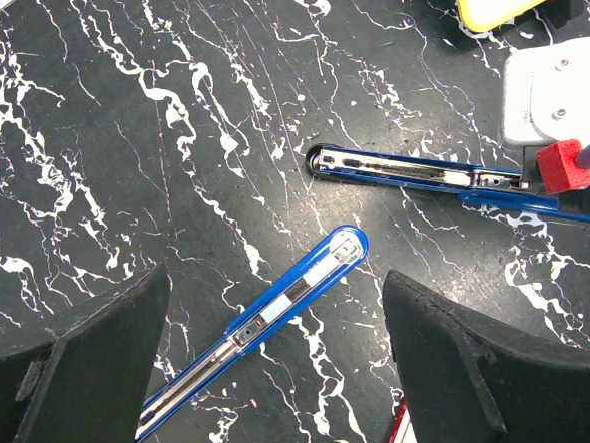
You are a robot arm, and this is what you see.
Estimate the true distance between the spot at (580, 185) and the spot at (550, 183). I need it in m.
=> 0.013 meters
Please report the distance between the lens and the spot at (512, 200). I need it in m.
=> 0.340 meters
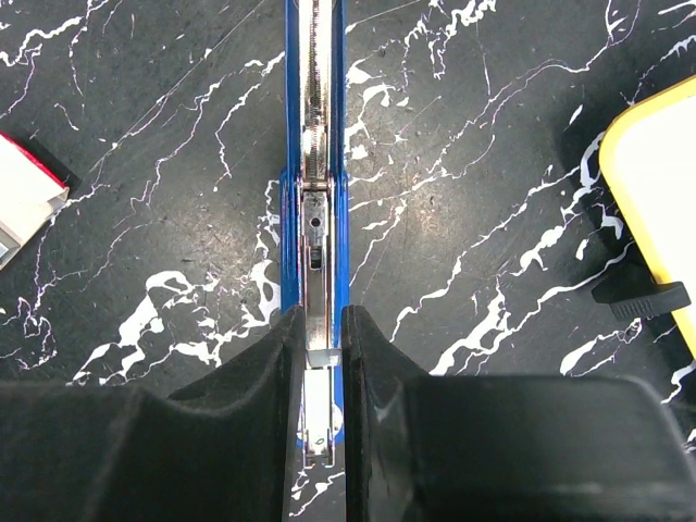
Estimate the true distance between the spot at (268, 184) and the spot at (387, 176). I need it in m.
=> 0.057 meters
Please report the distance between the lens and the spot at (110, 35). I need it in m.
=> 0.180 meters
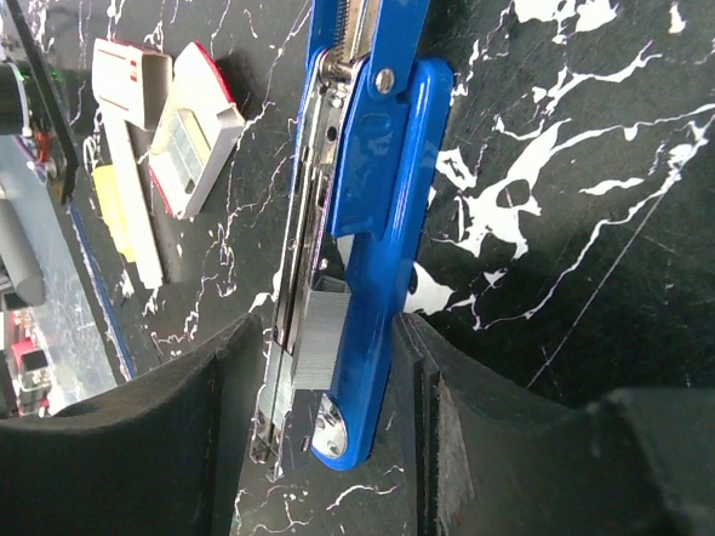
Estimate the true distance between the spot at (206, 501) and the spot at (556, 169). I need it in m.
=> 0.102 meters
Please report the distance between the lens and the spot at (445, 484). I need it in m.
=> 0.079 meters
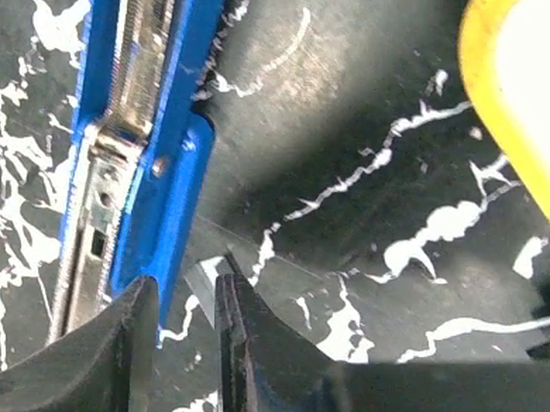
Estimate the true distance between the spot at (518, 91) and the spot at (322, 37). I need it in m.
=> 0.053 meters
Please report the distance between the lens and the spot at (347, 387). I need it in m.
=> 0.041 meters
